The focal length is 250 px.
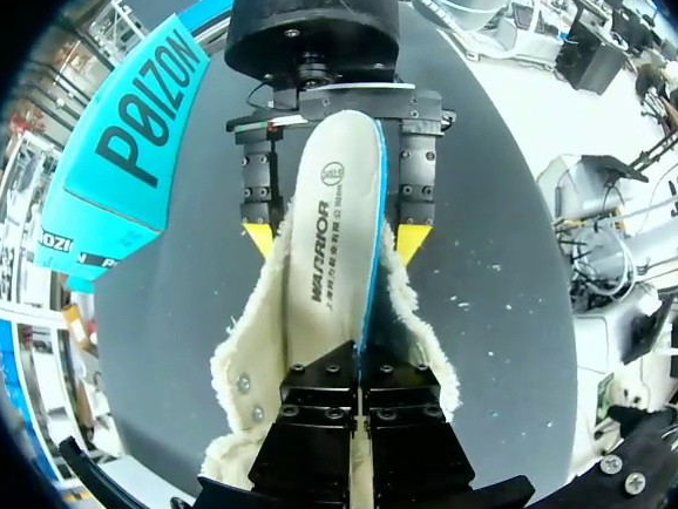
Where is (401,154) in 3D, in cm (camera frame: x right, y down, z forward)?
(3.3, -5.4, 12.2)

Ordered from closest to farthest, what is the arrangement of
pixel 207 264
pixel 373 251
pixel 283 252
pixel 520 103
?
pixel 373 251 → pixel 283 252 → pixel 207 264 → pixel 520 103

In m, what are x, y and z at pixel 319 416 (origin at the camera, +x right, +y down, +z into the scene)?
(-0.007, 0.050, 0.065)

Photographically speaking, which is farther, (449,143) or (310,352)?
(449,143)

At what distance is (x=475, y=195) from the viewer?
0.176m

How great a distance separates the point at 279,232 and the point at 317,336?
0.210ft

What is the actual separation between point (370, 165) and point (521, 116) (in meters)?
1.462

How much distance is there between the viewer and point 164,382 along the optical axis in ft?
0.671

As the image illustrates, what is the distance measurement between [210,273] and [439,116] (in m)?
0.223

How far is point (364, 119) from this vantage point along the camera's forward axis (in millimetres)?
107

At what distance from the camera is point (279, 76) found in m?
0.102

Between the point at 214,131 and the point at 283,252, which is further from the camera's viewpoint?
the point at 214,131

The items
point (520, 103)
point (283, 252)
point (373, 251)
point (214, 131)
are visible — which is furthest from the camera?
point (520, 103)

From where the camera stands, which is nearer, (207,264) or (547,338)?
(547,338)

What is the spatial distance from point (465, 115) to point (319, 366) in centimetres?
24.7

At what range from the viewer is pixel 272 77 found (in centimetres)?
10.3

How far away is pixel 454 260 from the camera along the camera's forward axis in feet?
0.556

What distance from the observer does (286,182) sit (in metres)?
0.214

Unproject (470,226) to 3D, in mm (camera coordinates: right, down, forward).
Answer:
(101, -22, 172)

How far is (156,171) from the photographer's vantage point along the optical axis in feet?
0.784

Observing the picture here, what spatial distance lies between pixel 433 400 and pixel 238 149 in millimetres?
277

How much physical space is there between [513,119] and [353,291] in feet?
4.723

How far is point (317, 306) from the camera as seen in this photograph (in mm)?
121
